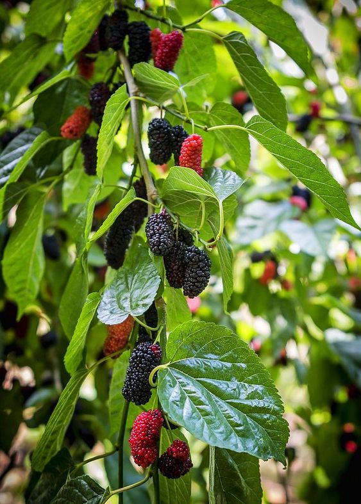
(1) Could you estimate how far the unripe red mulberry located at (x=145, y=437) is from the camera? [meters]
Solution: The depth is 0.305 m.
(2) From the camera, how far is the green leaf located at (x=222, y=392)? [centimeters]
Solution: Roughly 29.9 cm from the viewpoint.
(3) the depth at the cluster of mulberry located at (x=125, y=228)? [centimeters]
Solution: The camera is 35.7 cm from the cluster of mulberry located at (x=125, y=228).
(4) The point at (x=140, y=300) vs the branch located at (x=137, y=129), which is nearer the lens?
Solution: The point at (x=140, y=300) is closer.
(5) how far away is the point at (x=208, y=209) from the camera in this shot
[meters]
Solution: I'd estimate 0.335 m.
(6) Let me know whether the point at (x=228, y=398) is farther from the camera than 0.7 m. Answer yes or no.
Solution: no
